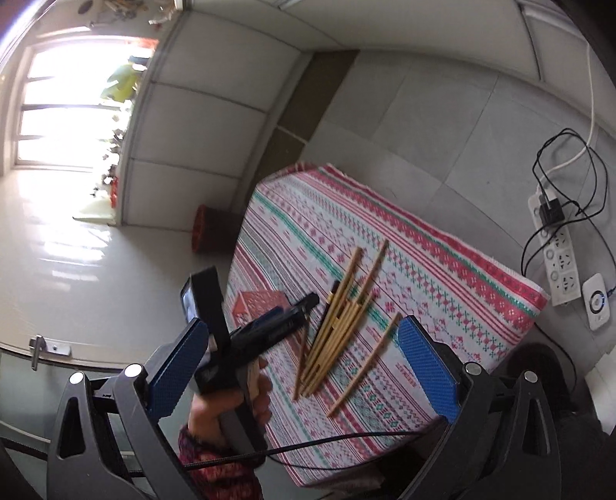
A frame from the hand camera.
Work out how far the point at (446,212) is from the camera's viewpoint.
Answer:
18.2in
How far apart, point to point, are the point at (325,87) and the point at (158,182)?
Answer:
36.6in
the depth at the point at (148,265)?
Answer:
37.6in
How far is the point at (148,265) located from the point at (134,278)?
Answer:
4.5in
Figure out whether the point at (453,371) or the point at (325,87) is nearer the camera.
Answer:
the point at (453,371)
